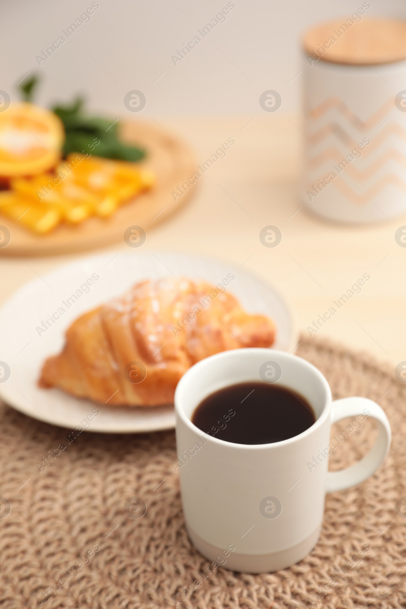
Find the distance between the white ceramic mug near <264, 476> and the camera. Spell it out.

nineteen inches

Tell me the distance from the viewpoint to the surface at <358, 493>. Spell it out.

twenty-two inches

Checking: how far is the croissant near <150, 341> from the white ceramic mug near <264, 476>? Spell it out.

six inches

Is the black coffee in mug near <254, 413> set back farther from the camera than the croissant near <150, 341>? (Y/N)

N

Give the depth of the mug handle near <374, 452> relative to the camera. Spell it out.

twenty inches

